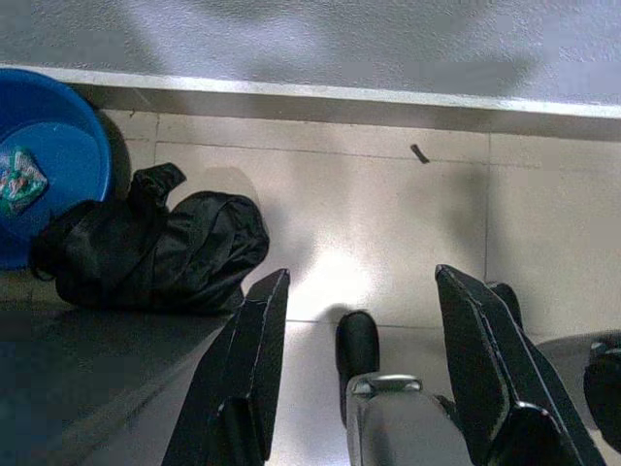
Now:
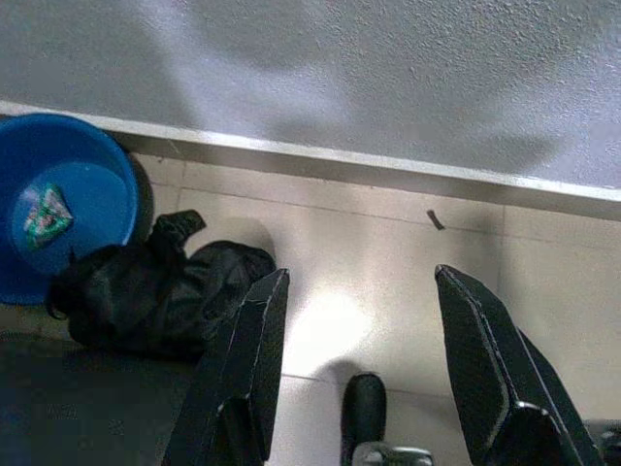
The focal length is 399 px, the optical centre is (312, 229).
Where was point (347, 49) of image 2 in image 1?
out of view
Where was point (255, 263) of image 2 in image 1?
[239, 211]
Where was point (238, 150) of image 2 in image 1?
[209, 95]
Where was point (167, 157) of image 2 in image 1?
[138, 110]
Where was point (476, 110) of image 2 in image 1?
[451, 23]
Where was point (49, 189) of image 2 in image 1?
[19, 152]
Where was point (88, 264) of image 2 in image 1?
[66, 222]
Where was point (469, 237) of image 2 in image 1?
[455, 169]
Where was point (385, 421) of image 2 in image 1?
[380, 355]
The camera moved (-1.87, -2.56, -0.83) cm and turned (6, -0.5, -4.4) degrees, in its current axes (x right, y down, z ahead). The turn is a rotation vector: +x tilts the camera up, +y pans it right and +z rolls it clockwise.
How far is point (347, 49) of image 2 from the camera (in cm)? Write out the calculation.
In image 1: out of view, so can't triangulate
Estimated depth ≈ 36.8 cm
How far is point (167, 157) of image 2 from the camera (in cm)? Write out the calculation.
In image 1: (138, 110)
Lens distortion: small
With the camera's turn undone = (138, 110) rotated by (-6, 0.5, 4.4) degrees = (154, 142)
Parallax in y = 142 − 157 = -15 px
Pixels from centre = 142 − 229 = -87 px
Depth = (focal length × move down − pixels from centre × move ahead) ÷ parallax = (399 × (-2.56) − (-87) × (-0.83)) ÷ (-15) = (-1021.44 − 72.21) ÷ (-15) = -1093.65 ÷ (-15) = 72.9 cm
